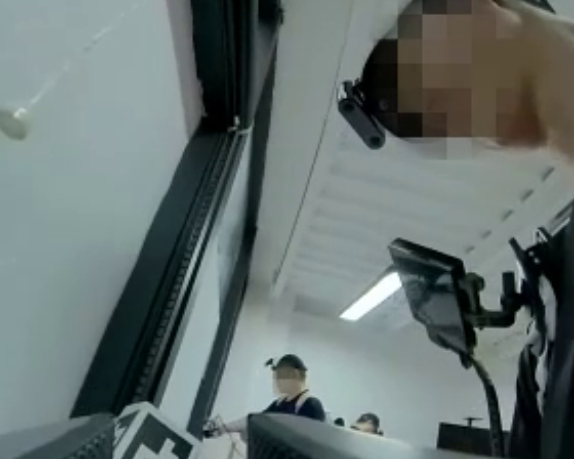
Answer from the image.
Estimate the distance from the camera to point [294, 191]. I need it in centimeters. Just the number.

243

Estimate the distance from the camera to point [421, 158]. I need it in centimeters. Just the number.

201

Estimate the distance from the camera to point [105, 238]. I need it in centimeters. Just the number.

35

Estimate the distance from the camera to point [224, 109]. I need it in centimeters. Just the number.

62

Estimate the distance from the camera to point [197, 87]. I need it in centimeters. Just the number.

59

Estimate the distance from the camera to point [310, 257]. I need it in centimeters. Just the number.

340

Using depth, how far is point [417, 435] from point [197, 87] (centimeters)? Just the number.

504

